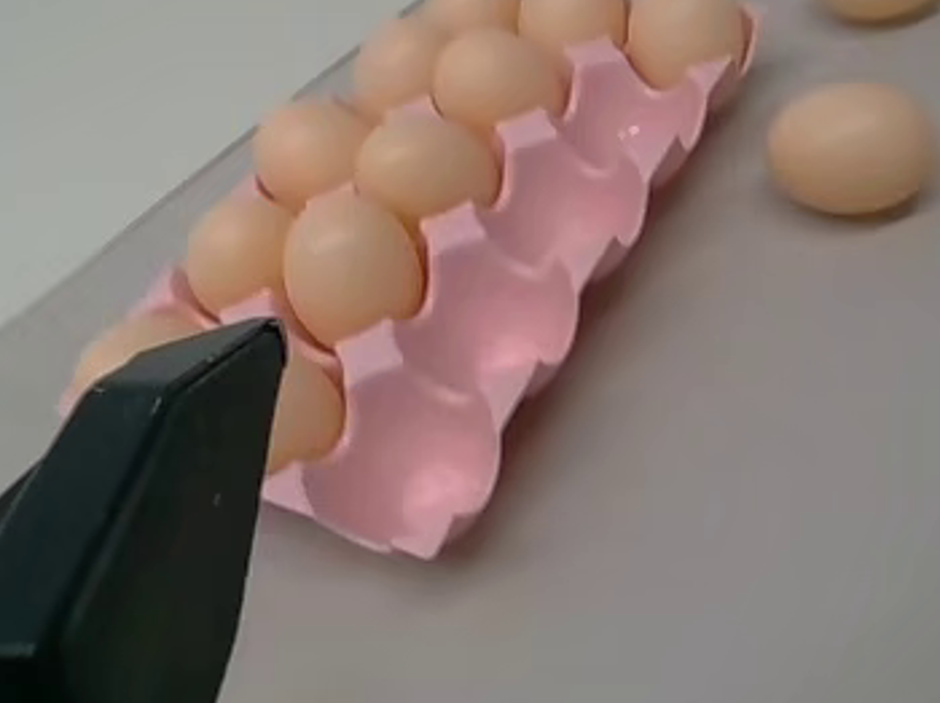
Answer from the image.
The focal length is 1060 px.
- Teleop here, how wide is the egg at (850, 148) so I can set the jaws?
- 4.5 centimeters
